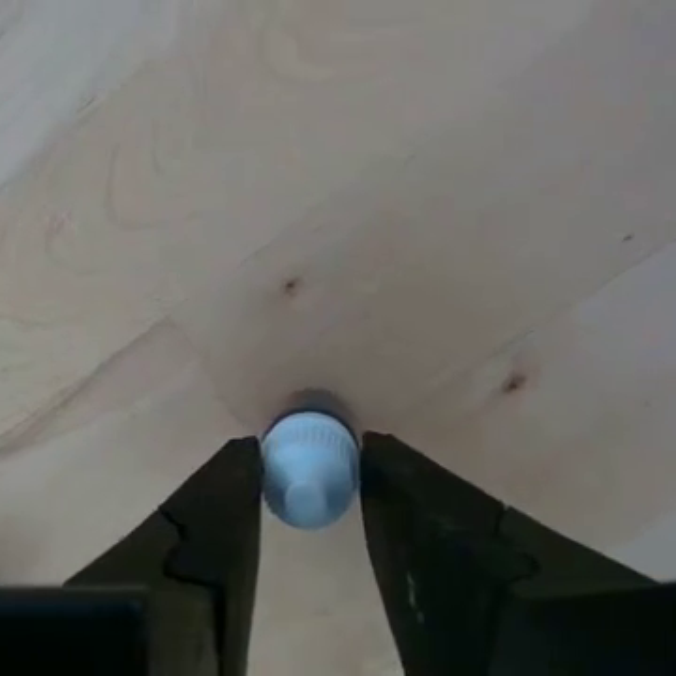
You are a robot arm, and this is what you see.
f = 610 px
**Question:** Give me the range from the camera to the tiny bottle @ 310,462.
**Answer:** 96mm

